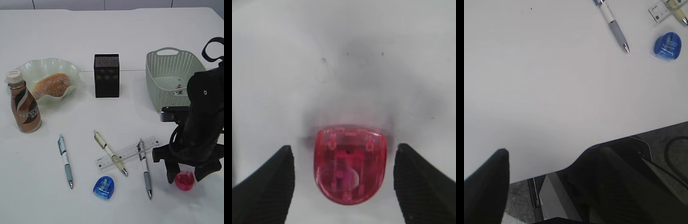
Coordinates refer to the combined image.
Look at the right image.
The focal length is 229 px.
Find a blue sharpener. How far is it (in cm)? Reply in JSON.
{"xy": [668, 46], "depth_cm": 36.4}
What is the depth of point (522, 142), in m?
0.344
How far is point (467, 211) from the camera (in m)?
0.067
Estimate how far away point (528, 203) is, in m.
1.100
